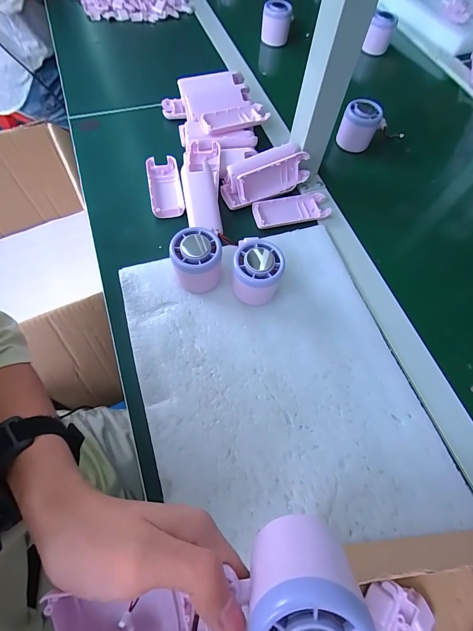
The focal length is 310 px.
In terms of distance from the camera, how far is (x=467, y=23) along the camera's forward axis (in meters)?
0.67

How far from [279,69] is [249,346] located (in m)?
0.70

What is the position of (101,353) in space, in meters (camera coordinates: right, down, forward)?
(-0.221, 0.063, 0.509)

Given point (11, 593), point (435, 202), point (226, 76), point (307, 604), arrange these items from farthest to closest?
point (435, 202) → point (226, 76) → point (11, 593) → point (307, 604)

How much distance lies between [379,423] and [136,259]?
33.4 centimetres

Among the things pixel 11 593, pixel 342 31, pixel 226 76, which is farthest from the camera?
pixel 226 76

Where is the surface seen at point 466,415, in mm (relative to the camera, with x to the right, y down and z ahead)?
(252, 110, 341)

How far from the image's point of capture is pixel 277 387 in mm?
327

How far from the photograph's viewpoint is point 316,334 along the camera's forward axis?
35.2 cm

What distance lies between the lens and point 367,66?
688 millimetres

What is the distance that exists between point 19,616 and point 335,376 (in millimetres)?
343

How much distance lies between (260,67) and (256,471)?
32.55 inches

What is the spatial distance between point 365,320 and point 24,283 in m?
0.83

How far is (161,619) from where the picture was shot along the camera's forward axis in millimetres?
169

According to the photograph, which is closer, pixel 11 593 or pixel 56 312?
pixel 11 593

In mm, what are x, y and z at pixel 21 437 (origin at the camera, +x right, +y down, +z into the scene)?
(-148, 84, 214)

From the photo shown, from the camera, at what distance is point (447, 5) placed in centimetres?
68.6

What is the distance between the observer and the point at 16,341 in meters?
0.29

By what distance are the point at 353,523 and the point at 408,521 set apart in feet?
0.17

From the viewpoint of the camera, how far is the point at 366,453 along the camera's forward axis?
1.002 feet

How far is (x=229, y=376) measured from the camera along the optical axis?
330mm

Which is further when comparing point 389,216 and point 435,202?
point 389,216

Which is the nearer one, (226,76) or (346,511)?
(346,511)
